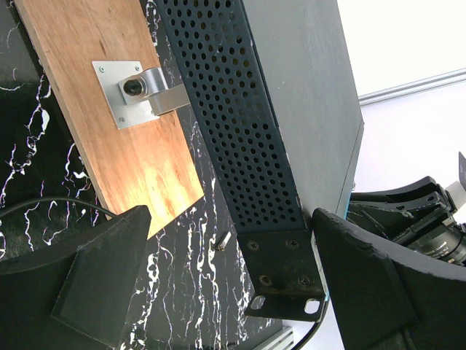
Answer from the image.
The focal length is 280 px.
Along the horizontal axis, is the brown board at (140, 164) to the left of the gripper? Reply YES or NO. YES
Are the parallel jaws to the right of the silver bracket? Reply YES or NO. YES
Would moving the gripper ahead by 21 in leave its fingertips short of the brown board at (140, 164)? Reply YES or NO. NO
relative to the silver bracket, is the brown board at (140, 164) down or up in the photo down
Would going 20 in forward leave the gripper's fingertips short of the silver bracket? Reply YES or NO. NO
